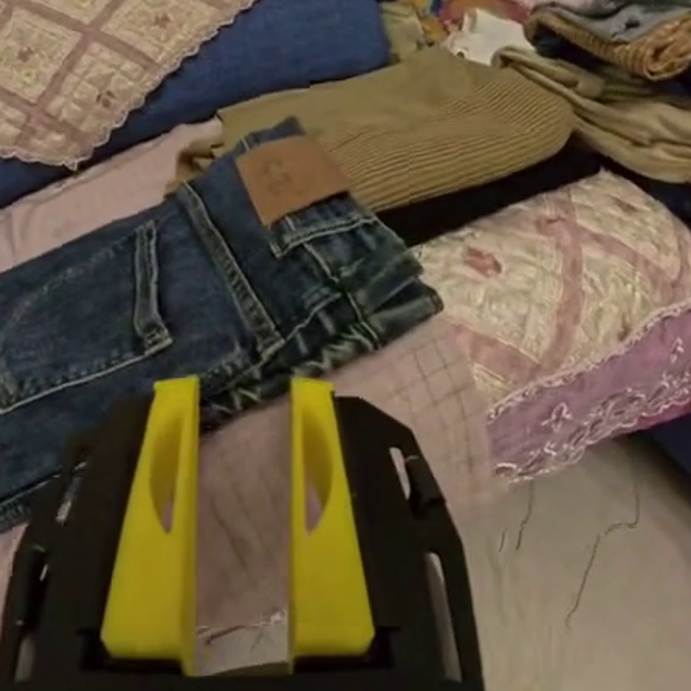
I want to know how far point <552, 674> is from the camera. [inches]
29.4 in
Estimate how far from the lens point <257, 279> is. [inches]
14.3 in
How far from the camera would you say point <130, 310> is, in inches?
15.4 in
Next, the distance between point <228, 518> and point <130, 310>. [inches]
8.8 in
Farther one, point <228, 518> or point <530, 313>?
Point <530, 313>
